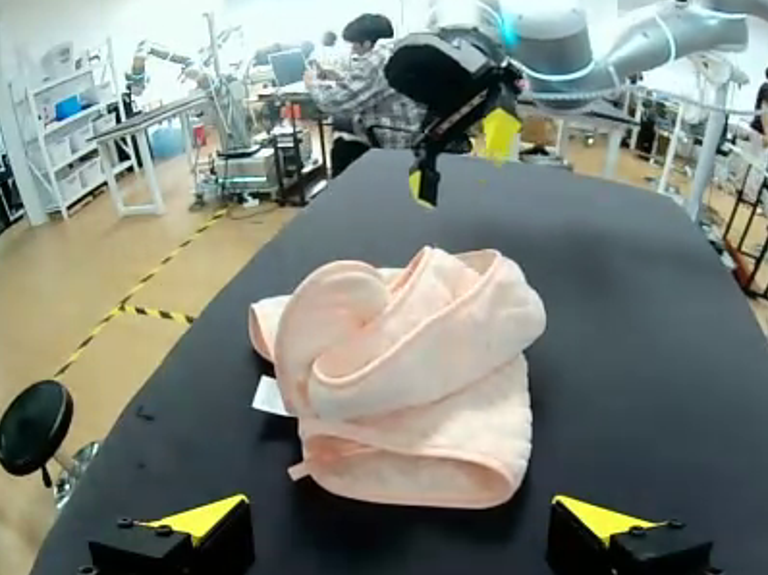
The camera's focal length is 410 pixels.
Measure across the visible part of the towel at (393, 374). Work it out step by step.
Actual size ≈ 16.9 cm
Opposite edges: (274, 368), (526, 382)
Apparent size = √((526 − 274)² + (382 − 368)²) = 252 px
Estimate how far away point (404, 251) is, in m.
0.490
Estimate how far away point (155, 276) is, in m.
1.896
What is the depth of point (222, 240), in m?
2.113
